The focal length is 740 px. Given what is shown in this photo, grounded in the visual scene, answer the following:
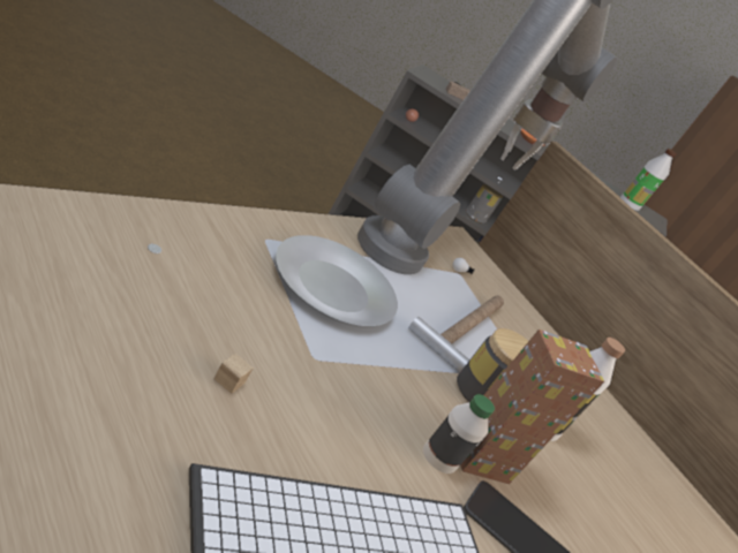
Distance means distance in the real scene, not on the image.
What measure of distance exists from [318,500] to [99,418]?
25.8 centimetres

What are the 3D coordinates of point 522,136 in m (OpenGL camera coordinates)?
(0.464, 0.424, -2.267)

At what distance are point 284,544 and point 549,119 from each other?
115.0 cm

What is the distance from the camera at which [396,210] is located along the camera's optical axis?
1.315 metres

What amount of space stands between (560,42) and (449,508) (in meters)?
0.766

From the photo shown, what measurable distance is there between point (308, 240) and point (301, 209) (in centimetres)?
165.5

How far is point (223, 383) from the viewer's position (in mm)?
912

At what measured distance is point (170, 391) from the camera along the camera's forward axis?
2.842 ft

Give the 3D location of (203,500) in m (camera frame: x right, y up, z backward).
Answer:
(-0.170, -0.231, -0.751)

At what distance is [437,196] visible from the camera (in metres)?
1.304

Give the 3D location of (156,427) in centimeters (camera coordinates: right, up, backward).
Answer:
(-23.8, -17.0, -81.4)

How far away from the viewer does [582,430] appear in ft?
4.075

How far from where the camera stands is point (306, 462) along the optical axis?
885mm

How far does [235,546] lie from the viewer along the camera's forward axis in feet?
2.388

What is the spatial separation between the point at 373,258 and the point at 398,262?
0.047 meters

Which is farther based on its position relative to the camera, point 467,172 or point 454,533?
point 467,172

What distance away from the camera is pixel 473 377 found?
1.129 meters

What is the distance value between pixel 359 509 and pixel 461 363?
392mm

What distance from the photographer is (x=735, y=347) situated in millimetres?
1333
